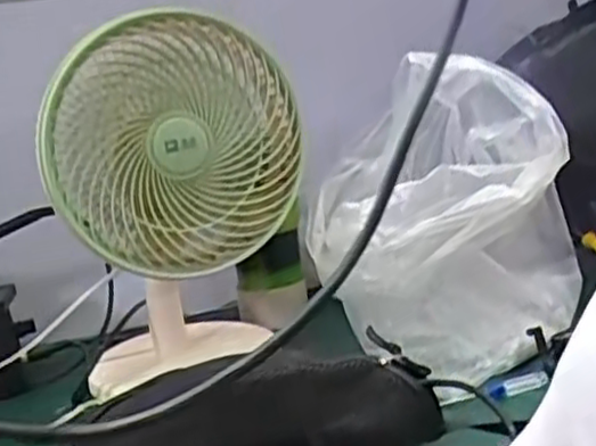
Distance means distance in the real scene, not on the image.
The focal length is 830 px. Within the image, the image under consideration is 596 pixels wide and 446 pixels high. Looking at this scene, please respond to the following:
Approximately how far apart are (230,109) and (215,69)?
46 mm

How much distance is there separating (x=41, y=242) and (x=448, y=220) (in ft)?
1.433

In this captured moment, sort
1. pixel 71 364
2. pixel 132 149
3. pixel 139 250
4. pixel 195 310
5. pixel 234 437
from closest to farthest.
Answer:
pixel 234 437
pixel 132 149
pixel 139 250
pixel 71 364
pixel 195 310

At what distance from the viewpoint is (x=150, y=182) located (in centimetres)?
72.2

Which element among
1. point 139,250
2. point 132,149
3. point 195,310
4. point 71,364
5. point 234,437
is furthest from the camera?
point 195,310

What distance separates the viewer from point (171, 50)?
744mm

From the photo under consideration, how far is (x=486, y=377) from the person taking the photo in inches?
28.33

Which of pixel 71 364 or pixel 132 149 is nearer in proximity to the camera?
pixel 132 149

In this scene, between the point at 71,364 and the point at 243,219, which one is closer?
the point at 243,219

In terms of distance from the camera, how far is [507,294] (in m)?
0.828

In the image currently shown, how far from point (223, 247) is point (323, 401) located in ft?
0.721

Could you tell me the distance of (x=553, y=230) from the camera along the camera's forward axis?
86.7 centimetres

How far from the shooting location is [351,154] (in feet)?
2.801

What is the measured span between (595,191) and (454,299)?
25.4 cm

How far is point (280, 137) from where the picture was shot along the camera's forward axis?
2.455ft

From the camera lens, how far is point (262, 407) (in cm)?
55.7

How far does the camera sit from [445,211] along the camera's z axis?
0.729 meters

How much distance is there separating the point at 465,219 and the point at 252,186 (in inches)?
7.50

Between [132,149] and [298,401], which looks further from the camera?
[132,149]

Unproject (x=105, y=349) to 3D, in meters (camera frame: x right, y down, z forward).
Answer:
(-0.202, 0.133, 0.862)

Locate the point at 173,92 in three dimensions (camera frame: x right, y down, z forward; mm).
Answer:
(-116, -122, 768)

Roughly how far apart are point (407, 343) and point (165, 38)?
1.156ft

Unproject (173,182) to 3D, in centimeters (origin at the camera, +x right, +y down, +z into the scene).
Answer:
(-10.8, -3.5, 71.4)
